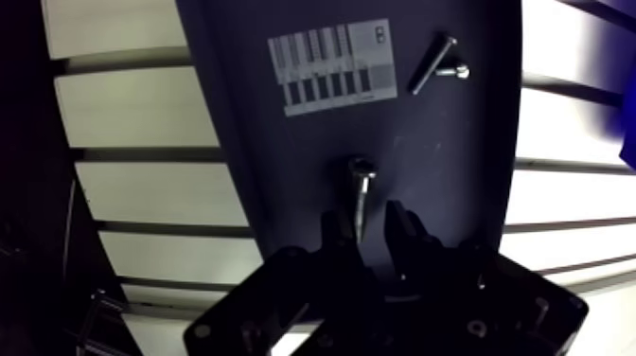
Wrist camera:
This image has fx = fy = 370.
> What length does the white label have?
0.051 meters
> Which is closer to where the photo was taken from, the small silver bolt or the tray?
the small silver bolt
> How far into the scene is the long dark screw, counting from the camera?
0.143 meters
